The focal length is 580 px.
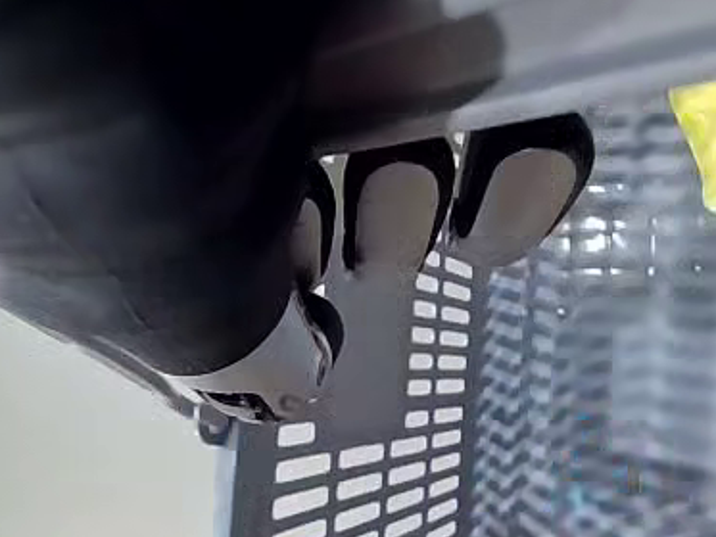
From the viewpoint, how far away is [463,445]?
311mm

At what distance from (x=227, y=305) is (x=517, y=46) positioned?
0.154 ft

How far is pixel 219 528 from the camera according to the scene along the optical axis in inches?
7.63

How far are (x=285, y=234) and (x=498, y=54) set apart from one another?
0.033m

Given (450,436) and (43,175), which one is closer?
(43,175)

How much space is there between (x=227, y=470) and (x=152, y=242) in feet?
0.500

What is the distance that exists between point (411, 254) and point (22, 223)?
0.070 metres

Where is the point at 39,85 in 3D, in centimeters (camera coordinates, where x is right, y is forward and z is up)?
(-2.5, 4.6, 1.4)

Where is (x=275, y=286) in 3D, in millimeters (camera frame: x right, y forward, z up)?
(-12, 86, -3)

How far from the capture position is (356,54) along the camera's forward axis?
7.0 cm

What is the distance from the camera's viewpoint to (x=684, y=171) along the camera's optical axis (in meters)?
0.295

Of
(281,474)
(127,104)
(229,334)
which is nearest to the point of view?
(127,104)

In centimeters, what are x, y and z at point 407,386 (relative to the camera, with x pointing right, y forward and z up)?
(2.4, 27.6, -5.7)

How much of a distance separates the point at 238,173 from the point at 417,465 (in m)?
0.253

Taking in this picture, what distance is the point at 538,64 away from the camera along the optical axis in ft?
0.237

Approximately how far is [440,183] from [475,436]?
0.248m

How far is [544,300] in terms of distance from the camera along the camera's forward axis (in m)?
0.316

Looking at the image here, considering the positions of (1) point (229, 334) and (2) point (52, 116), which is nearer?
(2) point (52, 116)

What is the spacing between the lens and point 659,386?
0.287m

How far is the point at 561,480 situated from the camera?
29.9 centimetres

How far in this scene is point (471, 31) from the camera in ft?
0.233

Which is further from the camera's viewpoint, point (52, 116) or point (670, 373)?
point (670, 373)

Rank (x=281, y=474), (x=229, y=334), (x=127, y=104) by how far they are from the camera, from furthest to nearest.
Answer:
(x=281, y=474) → (x=229, y=334) → (x=127, y=104)
